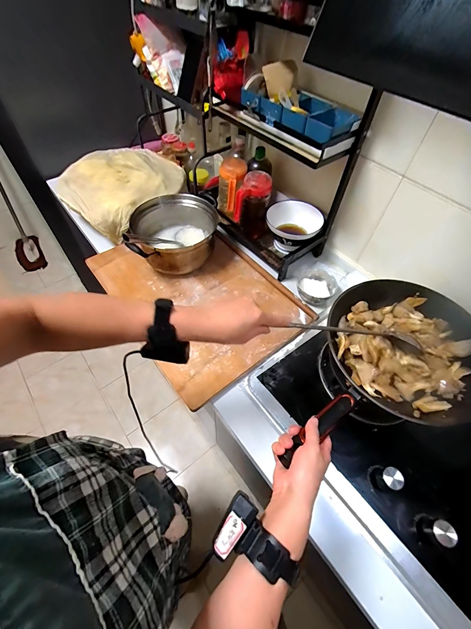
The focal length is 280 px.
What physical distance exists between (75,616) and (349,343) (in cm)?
58.5

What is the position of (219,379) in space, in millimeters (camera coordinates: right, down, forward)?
(-38, 154, 671)

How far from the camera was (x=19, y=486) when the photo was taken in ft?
0.65

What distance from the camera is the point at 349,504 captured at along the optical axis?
534 mm

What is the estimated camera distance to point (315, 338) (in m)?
0.76

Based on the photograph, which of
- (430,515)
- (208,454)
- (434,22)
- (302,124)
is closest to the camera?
(434,22)

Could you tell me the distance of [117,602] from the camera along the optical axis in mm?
212

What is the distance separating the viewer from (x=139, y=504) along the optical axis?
0.30m

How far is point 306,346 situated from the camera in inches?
29.54

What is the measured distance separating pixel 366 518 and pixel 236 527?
33.0 centimetres

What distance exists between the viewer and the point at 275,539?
1.093 ft

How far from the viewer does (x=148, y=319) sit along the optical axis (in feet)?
1.24

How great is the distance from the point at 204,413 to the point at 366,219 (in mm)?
1145

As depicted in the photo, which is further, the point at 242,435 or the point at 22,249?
the point at 22,249

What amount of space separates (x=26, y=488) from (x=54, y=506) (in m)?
0.03

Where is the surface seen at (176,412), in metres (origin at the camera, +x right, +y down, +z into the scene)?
(-0.309, 0.510, 1.469)

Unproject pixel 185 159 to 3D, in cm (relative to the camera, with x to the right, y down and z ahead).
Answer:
(-18.6, -58.0, 105.5)

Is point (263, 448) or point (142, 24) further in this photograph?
point (142, 24)

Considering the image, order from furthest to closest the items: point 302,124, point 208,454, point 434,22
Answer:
point 208,454, point 302,124, point 434,22

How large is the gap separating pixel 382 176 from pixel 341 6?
545 millimetres

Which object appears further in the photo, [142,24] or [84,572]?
[142,24]

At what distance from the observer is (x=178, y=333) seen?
392 millimetres

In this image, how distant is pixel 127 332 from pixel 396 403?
0.54 meters
